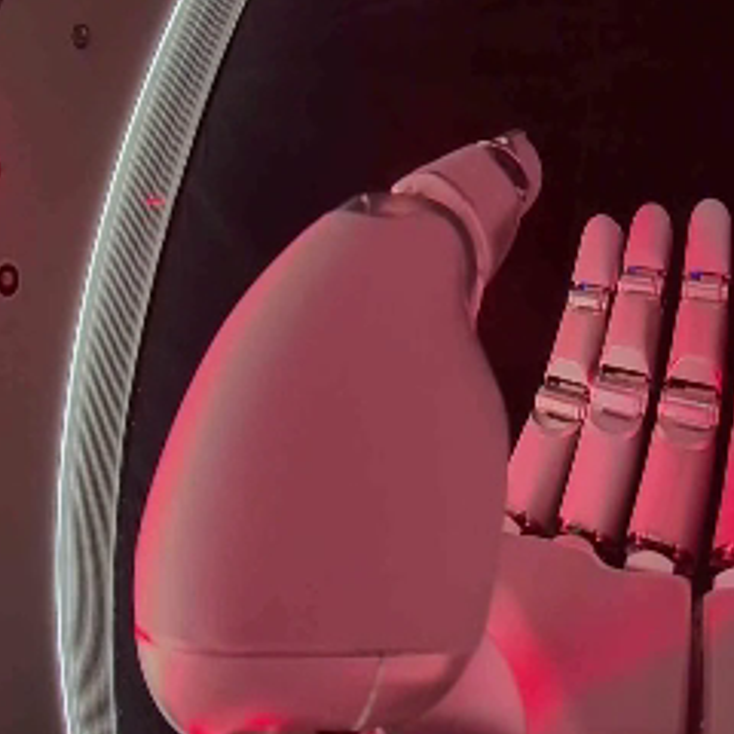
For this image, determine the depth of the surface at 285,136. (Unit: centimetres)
102.1 centimetres.

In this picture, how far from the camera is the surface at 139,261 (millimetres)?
1363 millimetres.

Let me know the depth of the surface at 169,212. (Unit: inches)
54.0 inches.

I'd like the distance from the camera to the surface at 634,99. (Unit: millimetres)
511 millimetres.

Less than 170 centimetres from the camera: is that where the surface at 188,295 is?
Yes.

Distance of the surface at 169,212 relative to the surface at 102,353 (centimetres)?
45.1 centimetres.

